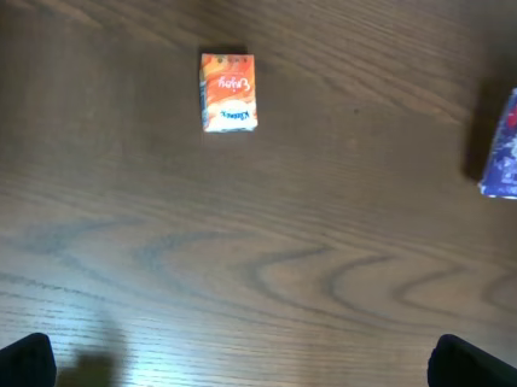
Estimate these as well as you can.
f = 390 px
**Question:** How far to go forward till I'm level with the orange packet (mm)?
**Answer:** It's 332 millimeters.

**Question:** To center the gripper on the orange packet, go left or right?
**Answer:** Going by the photo, left.

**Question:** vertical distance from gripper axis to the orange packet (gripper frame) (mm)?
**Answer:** Target offset 8 millimeters up.

